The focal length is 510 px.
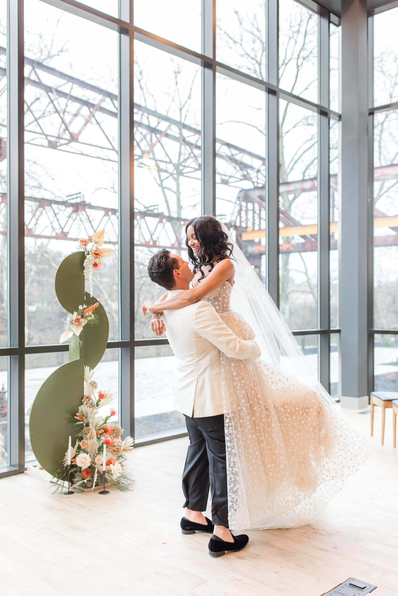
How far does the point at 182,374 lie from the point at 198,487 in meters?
0.65

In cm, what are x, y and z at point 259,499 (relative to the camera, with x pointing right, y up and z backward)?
(30, -98, -248)

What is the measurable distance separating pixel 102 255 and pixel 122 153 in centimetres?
135

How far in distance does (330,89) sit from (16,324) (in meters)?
5.23

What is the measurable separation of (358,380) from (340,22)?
4623 millimetres

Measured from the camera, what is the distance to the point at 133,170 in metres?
4.47

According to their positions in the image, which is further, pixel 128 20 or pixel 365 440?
pixel 128 20

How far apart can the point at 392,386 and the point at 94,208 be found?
4.29 m

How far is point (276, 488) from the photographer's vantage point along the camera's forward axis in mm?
2564

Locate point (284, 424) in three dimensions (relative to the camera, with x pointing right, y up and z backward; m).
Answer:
(0.45, -0.67, -2.68)

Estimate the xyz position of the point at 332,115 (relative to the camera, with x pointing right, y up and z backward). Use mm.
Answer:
(1717, 2359, -6559)

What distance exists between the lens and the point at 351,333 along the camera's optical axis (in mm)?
6289

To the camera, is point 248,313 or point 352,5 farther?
point 352,5

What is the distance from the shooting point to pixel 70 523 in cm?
282

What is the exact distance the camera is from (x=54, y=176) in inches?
160

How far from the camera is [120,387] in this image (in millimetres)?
4484

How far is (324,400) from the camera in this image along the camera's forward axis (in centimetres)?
287

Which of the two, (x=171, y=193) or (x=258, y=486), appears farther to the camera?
(x=171, y=193)

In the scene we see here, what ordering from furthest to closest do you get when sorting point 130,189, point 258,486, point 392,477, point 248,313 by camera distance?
1. point 130,189
2. point 392,477
3. point 248,313
4. point 258,486

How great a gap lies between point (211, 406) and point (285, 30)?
17.8 feet

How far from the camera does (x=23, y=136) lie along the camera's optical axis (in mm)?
3775

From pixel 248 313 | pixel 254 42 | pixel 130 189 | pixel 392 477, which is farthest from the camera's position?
pixel 254 42

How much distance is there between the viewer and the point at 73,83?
4.21m
